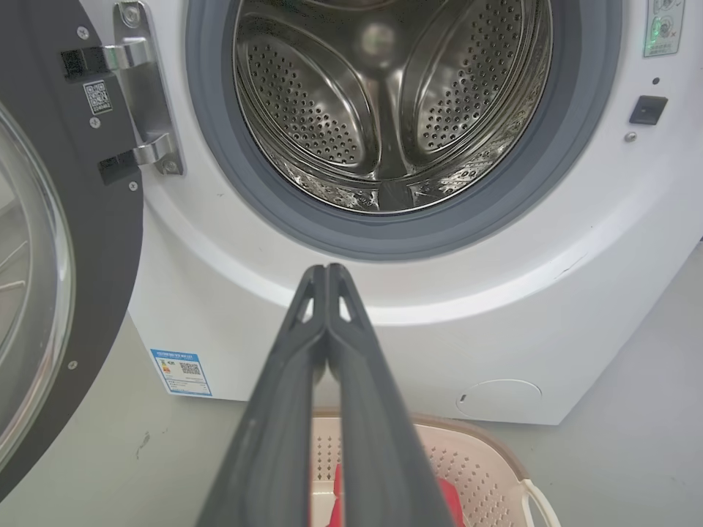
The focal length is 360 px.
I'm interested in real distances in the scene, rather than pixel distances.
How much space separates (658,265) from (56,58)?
52.8 centimetres

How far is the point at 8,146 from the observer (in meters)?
0.148

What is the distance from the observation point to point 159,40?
10.73 inches

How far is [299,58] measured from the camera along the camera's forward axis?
605mm

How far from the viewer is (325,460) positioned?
0.458 m

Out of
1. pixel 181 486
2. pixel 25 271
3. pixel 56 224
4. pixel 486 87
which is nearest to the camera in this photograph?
pixel 56 224

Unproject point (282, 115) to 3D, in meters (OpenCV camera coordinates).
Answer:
(-0.132, -0.282, 0.673)

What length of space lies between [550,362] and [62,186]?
1.743 feet

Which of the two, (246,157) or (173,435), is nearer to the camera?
(246,157)

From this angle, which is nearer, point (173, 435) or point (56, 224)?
point (56, 224)

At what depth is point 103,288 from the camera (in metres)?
0.285

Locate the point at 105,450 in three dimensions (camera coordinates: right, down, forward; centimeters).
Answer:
(-36.7, 28.1, 52.0)

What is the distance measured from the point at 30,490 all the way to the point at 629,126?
82.5cm

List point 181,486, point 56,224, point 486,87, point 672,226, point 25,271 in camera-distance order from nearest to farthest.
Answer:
point 56,224, point 25,271, point 672,226, point 181,486, point 486,87

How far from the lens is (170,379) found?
1.752 ft

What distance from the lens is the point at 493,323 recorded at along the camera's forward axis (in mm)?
421

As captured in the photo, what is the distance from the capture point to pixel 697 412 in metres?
0.608

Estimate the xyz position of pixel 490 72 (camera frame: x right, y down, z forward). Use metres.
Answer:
(0.243, -0.334, 0.628)

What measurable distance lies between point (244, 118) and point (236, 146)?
2.92 inches

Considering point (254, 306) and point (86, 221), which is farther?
point (254, 306)

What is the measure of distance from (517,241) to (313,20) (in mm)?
474

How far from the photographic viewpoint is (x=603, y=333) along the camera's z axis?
42.5cm

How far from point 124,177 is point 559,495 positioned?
0.644 metres
